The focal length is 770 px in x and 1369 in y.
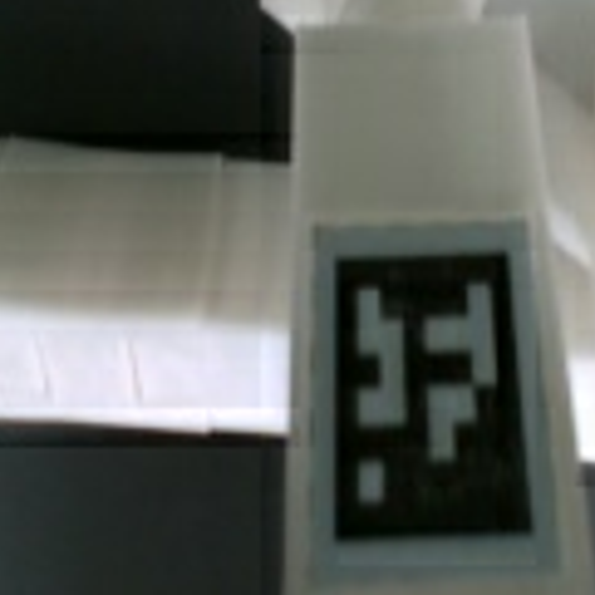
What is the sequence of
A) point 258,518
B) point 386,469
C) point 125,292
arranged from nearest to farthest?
point 386,469 < point 125,292 < point 258,518

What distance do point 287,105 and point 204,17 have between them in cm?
2.2

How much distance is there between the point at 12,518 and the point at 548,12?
18.6cm

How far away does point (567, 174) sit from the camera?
14.9 centimetres

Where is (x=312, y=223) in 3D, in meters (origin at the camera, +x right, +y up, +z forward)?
(0.002, 0.004, 0.083)

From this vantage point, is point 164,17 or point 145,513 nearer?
point 164,17

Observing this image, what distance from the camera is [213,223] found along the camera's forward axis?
178 mm

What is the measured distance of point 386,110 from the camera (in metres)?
0.087

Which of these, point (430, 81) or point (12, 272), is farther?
point (12, 272)

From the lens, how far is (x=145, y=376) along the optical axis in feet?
0.577

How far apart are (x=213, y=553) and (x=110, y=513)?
3.2 cm

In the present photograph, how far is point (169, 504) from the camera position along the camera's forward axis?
245 millimetres

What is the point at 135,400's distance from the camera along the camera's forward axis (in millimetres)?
180

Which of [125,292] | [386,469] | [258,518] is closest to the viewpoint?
[386,469]

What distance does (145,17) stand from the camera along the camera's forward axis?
0.568 feet

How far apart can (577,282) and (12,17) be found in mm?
128

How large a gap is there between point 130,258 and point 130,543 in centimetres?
9.5

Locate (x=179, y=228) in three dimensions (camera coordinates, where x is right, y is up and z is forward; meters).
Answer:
(-0.026, 0.009, 0.178)

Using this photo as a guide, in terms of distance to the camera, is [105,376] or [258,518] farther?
[258,518]

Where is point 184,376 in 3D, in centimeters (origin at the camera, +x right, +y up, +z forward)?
(-2.5, -1.0, 17.5)

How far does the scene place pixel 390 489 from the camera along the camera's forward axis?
0.237 ft

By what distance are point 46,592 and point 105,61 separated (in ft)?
0.432

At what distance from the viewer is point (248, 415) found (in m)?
0.177
